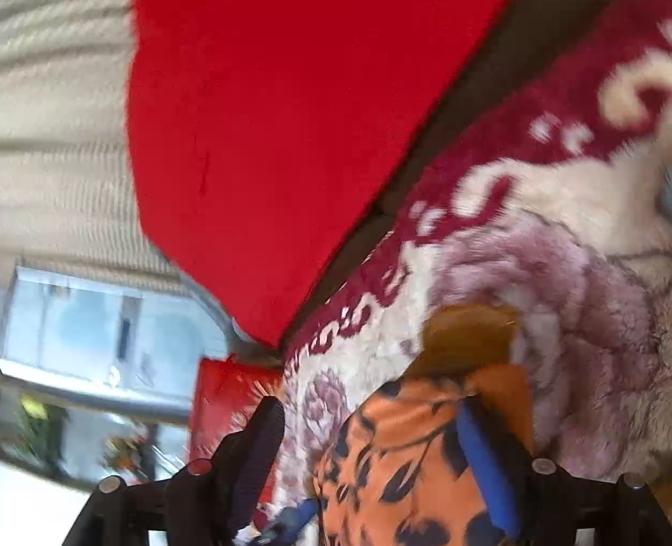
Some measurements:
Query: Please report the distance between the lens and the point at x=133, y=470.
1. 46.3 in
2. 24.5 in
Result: 1. 46.3 in
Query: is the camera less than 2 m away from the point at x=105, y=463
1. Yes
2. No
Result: 1. Yes
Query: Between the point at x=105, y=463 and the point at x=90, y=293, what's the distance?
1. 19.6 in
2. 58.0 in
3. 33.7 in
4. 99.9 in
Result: 3. 33.7 in
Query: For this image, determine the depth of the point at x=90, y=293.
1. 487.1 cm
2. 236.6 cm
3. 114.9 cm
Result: 3. 114.9 cm
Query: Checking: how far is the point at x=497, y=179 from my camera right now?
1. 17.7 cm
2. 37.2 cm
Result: 1. 17.7 cm
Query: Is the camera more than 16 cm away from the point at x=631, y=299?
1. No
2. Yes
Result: 1. No
